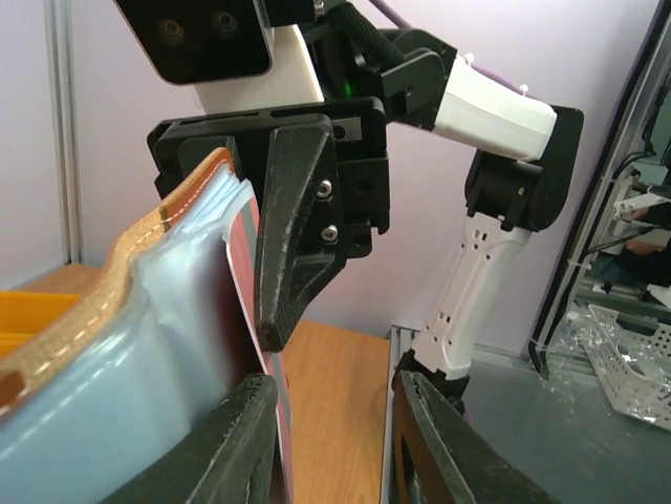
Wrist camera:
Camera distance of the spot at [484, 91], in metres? Approx. 0.323 metres.
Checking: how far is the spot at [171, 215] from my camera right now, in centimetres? Approx. 8.9 centimetres.
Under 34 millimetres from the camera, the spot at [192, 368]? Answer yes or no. No.
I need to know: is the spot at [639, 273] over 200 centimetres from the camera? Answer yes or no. No.
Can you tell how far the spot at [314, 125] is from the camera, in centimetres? Approx. 15.1 centimetres.
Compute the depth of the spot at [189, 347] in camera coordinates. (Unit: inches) Approx. 3.2 inches.
